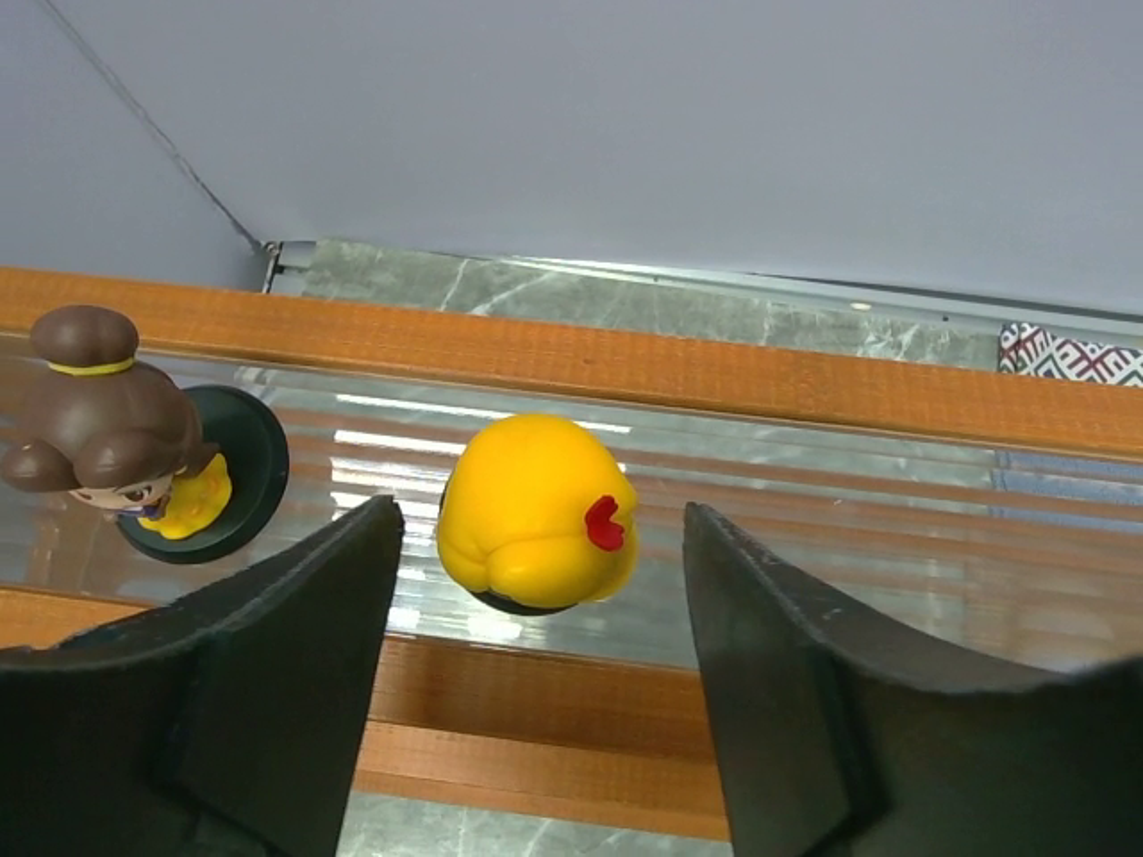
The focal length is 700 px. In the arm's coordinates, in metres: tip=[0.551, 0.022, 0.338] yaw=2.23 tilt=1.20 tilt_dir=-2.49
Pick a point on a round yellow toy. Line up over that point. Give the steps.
Round yellow toy: pixel (533, 536)
Where the gripper would land: (541, 516)
Error right in the picture ≈ 0.000 m
Error up in the picture ≈ -0.010 m
Picture right, in the arm's axes = (cos(yaw), sin(yaw)) = (cos(2.23), sin(2.23)) = (-0.612, 0.790)
Picture up, in the arm's axes = (-sin(yaw), cos(yaw)) = (-0.790, -0.612)
Move = error right × picture right + error up × picture up = 0.000 × (-0.612, 0.790) + (-0.010) × (-0.790, -0.612) = (0.008, 0.006) m
Goal = tip + move = (0.551, 0.022) + (0.008, 0.006) = (0.559, 0.028) m
Length of the move = √(0.008² + 0.006²) = 0.010 m
Lined up before moving (within 0.02 m)? 0.010 < 0.02, so yes
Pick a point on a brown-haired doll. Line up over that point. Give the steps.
Brown-haired doll: pixel (108, 438)
Where the gripper would land: (541, 516)
Error right in the picture ≈ -0.080 m
Error up in the picture ≈ 0.009 m
Picture right, in the arm's axes = (cos(yaw), sin(yaw)) = (cos(2.23), sin(2.23)) = (-0.612, 0.790)
Picture up, in the arm's axes = (-sin(yaw), cos(yaw)) = (-0.790, -0.612)
Move = error right × picture right + error up × picture up = -0.080 × (-0.612, 0.790) + 0.009 × (-0.790, -0.612) = (0.042, -0.069) m
Goal = tip + move = (0.551, 0.022) + (0.042, -0.069) = (0.593, -0.047) m
Length of the move = √(0.042² + (-0.069)²) = 0.081 m
Lined up before moving (within 0.02 m)? 0.081 ≥ 0.02, so no
